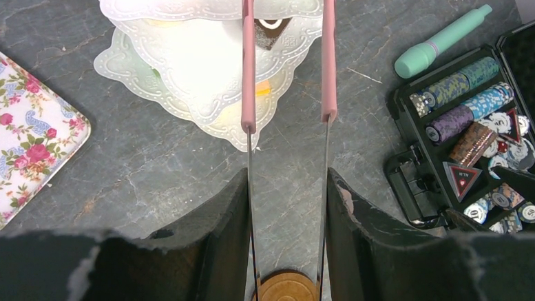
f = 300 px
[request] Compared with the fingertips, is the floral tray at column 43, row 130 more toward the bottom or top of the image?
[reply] top
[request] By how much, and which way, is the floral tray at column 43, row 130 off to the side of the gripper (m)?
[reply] left 0.329
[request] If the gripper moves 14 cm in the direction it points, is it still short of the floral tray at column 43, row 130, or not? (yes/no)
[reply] yes
